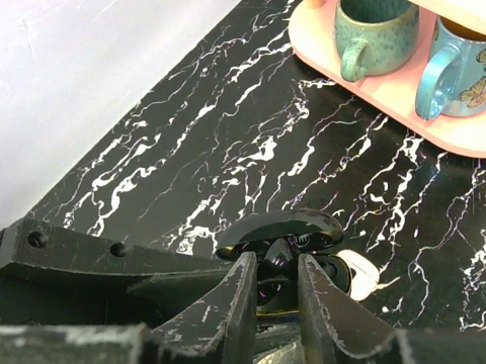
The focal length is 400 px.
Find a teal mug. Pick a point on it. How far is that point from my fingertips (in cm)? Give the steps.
Where the fingertips would meet: pixel (276, 264), depth: about 14.9 cm
Teal mug: pixel (375, 40), depth: about 45.7 cm
Ahead = object depth - fingertip depth = 45.7 - 14.9 = 30.8 cm
Right of the fingertips: about 11.0 cm
Down from the fingertips: about -21.9 cm
Distance = sqrt(ahead^2 + right^2 + down^2) = sqrt(30.8^2 + 11.0^2 + (-21.9)^2) = 39.4 cm
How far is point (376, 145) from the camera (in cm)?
50.9
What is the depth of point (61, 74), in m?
0.549
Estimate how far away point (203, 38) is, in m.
0.658
